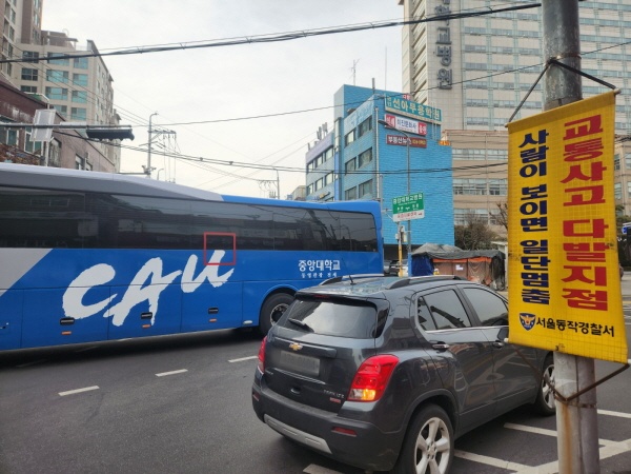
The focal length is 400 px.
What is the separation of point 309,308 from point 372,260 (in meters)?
7.43

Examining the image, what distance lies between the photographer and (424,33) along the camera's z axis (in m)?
71.2

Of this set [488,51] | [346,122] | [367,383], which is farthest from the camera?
[488,51]

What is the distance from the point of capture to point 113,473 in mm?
3379

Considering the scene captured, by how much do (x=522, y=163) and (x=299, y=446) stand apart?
3150mm

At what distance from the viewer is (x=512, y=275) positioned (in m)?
2.78

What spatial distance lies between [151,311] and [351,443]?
6.18 meters

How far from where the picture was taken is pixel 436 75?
229 feet

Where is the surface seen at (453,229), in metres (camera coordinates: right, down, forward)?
(16.15, -0.92, 46.53)

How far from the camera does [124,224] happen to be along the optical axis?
768cm

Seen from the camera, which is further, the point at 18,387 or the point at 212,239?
the point at 212,239

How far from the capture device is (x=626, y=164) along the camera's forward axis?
67.7 m

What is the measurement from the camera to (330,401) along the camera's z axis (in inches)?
121

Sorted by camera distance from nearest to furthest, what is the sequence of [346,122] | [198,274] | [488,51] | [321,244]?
1. [198,274]
2. [321,244]
3. [346,122]
4. [488,51]

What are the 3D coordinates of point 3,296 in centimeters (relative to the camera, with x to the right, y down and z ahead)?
(-517, 99, 661)

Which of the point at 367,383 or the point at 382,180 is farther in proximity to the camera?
the point at 382,180

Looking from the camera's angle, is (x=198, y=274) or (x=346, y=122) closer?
(x=198, y=274)

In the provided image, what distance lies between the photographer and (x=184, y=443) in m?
3.94

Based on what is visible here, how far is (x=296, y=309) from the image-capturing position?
3955 millimetres

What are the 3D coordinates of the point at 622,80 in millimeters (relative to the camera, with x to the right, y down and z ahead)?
(58605, -29855, 76188)

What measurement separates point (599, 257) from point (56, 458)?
15.3ft

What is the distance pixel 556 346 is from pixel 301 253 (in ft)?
25.0

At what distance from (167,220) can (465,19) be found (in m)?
78.8
